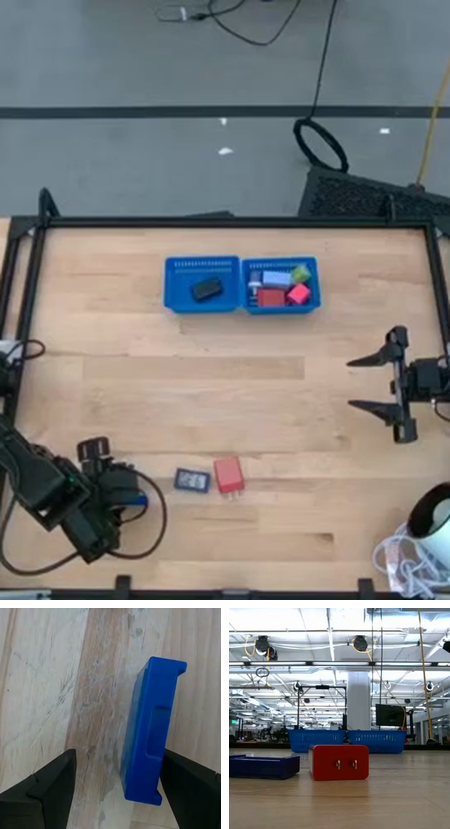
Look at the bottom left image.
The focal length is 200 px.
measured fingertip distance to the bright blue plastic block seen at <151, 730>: 2.9 centimetres
